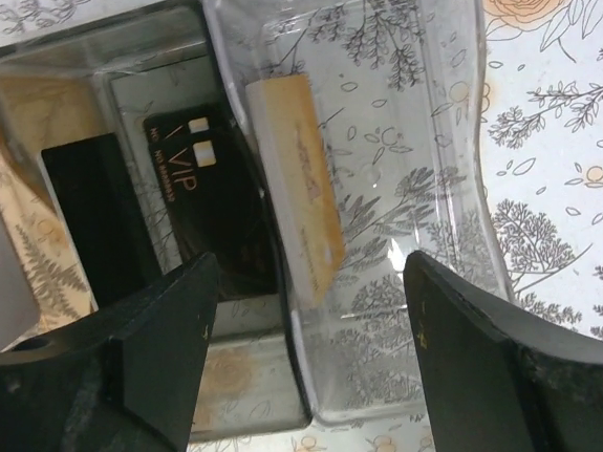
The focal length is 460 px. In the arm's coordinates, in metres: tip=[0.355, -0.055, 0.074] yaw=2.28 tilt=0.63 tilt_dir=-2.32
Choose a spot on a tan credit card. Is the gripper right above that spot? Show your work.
Tan credit card: at (279, 95)
Going straight down, the gripper lands at: (317, 235)
Gap right in the image ≈ -0.014 m
Gap up in the image ≈ 0.053 m
Image right, in the arm's axes = (cos(yaw), sin(yaw)) = (cos(2.28), sin(2.28)) = (-0.651, 0.759)
Image up, in the arm's axes = (-sin(yaw), cos(yaw)) = (-0.759, -0.651)
Move = gap right × image right + gap up × image up = -0.014 × (-0.651, 0.759) + 0.053 × (-0.759, -0.651) = (-0.031, -0.045) m
New position = tip + move = (0.355, -0.055) + (-0.031, -0.045) = (0.324, -0.100) m
Length of the move = √((-0.031)² + (-0.045)²) = 0.055 m
Lined up (within 0.02 m)? 0.055 ≥ 0.02, so no
